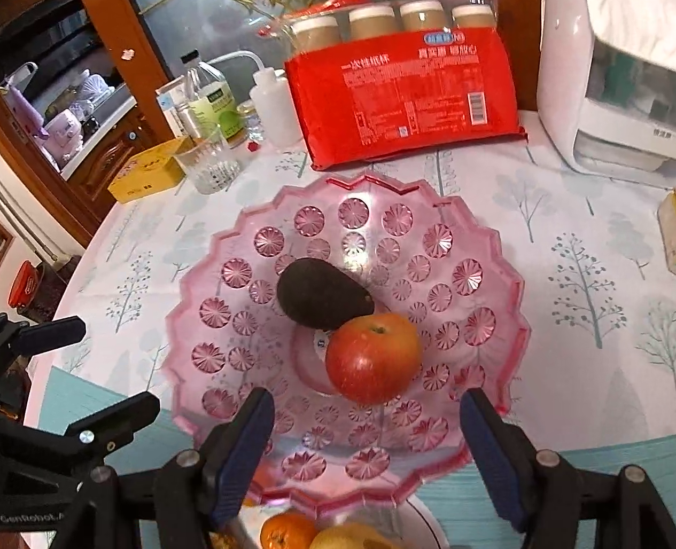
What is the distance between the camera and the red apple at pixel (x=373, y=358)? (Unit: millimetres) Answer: around 198 millimeters
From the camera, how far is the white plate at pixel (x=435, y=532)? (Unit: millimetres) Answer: around 173 millimeters
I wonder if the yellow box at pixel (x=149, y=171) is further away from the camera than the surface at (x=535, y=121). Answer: yes
